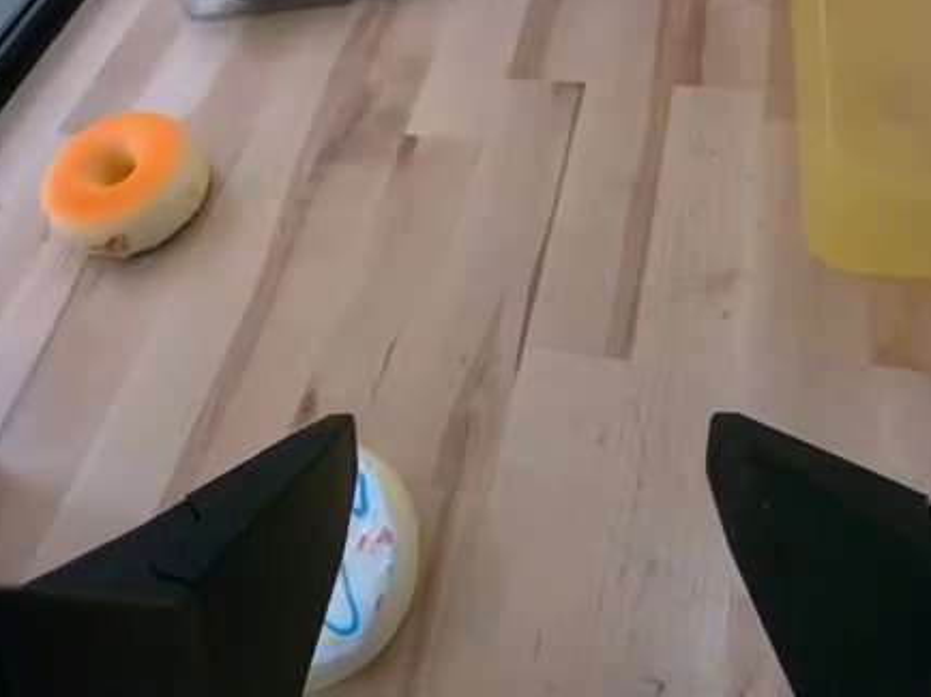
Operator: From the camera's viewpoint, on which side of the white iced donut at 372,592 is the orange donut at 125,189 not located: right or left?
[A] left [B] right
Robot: B
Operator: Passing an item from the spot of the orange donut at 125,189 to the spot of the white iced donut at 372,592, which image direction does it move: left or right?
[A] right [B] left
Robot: A
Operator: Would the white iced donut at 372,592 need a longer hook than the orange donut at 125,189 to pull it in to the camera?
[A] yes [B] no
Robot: B
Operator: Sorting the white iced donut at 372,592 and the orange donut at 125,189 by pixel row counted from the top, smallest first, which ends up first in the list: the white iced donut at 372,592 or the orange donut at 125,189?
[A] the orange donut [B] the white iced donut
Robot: A
